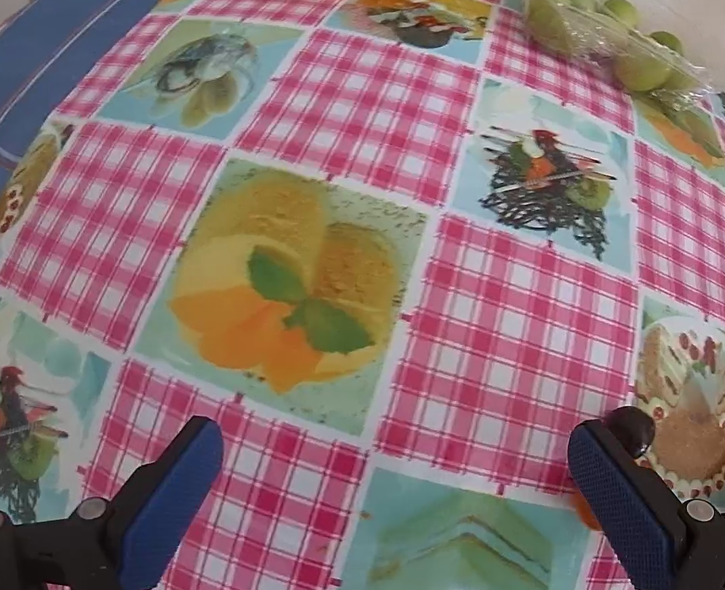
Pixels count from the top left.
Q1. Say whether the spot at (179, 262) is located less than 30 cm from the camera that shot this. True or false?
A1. true

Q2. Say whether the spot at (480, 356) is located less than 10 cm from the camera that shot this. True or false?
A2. false

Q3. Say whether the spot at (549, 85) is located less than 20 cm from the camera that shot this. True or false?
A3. false

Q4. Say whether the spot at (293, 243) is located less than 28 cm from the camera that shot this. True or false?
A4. true

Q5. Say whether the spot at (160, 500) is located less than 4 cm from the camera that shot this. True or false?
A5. false

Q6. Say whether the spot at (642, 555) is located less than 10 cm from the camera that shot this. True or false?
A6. true

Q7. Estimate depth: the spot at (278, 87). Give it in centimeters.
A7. 23.4 cm

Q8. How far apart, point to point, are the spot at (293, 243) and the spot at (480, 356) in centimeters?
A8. 10.3 cm

